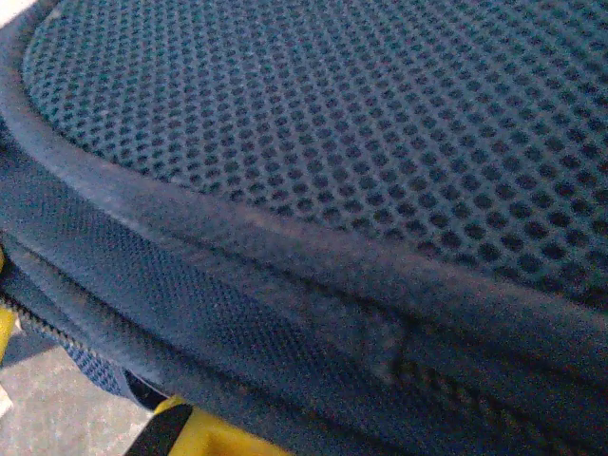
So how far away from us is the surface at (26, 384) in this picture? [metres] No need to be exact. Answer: Approx. 0.30 m
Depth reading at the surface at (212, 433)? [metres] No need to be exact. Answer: Approx. 0.06 m
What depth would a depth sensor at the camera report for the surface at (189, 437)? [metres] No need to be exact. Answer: Approx. 0.05 m
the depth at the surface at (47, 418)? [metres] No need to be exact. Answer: Approx. 0.27 m
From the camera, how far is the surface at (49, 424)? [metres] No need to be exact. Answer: Approx. 0.27 m
